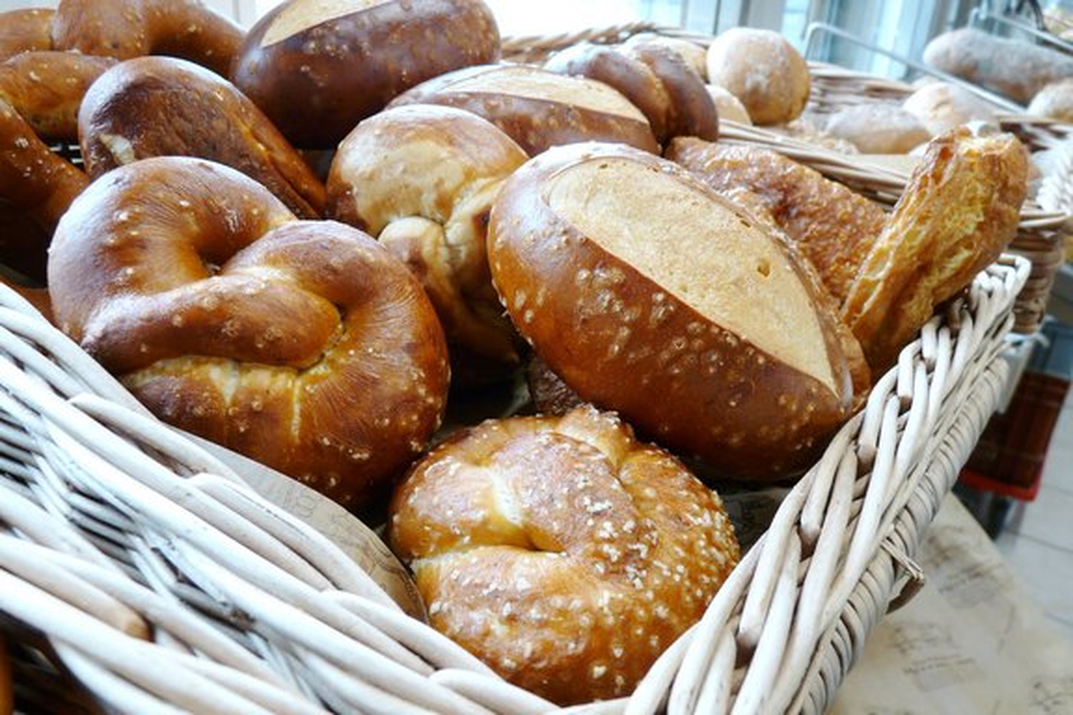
point x=177, y=19 vs the floury bread roll seen at x=671, y=308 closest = The floury bread roll seen at x=671, y=308
the soft pretzel seen at x=254, y=321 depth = 349 mm
distance from camera to point x=118, y=298 = 351 mm
point x=259, y=216 depth value = 387 mm
depth reading for point x=831, y=395 = 385 mm
